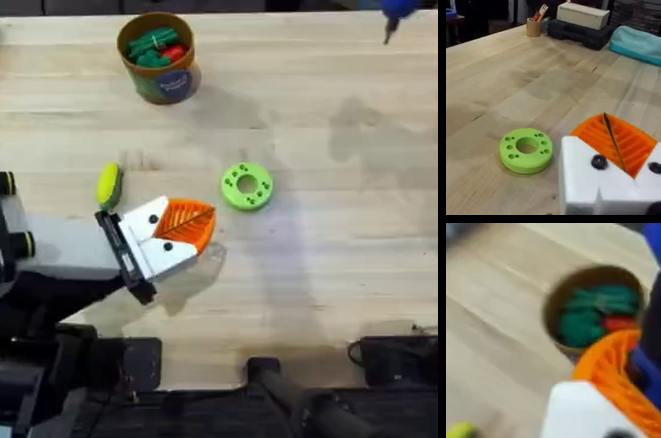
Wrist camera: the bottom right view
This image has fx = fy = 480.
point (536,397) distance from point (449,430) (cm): 12.2
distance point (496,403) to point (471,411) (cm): 3.5
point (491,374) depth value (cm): 74.1
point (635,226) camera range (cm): 219.1
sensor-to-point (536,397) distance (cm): 68.9
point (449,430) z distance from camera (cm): 70.6
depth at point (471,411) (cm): 71.5
